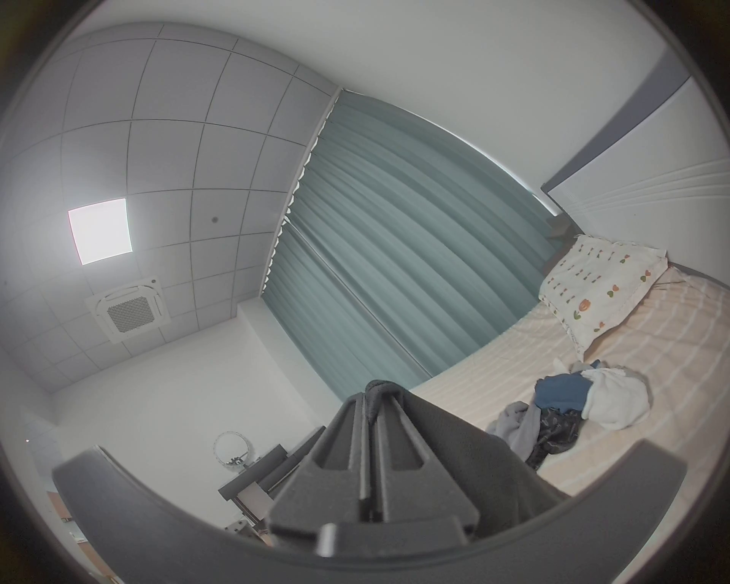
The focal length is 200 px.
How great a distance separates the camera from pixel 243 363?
9.113 ft

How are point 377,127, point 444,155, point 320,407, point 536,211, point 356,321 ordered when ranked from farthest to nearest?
1. point 320,407
2. point 356,321
3. point 377,127
4. point 444,155
5. point 536,211

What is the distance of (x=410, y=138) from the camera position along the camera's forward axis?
1361 millimetres

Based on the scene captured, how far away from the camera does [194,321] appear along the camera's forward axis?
246.6 centimetres

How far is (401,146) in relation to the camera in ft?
4.67

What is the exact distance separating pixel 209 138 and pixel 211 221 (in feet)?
2.85

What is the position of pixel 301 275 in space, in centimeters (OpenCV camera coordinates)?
(-83.4, -22.4, 254.8)

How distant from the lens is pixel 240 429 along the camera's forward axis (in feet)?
6.97

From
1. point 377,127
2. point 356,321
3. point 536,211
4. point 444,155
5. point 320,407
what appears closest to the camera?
point 536,211

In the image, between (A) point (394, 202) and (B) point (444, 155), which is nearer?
(B) point (444, 155)

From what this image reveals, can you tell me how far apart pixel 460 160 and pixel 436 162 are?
18.5cm

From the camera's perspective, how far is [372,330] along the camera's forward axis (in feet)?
7.00

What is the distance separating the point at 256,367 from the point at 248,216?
228.3 cm

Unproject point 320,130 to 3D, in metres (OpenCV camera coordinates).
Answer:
(-0.489, -1.791, 1.774)

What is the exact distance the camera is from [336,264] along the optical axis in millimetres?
2155

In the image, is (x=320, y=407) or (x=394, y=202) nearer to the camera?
(x=394, y=202)

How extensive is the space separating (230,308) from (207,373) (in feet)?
3.71

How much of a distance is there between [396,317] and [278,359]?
2025 millimetres

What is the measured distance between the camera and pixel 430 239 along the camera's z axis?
5.035ft

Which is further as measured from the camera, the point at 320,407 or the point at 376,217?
the point at 320,407

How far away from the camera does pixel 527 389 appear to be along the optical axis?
54.5 cm

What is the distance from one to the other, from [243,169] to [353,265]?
150.2 centimetres

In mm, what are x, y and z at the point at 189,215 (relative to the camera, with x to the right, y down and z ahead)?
(-1719, -758, 1455)
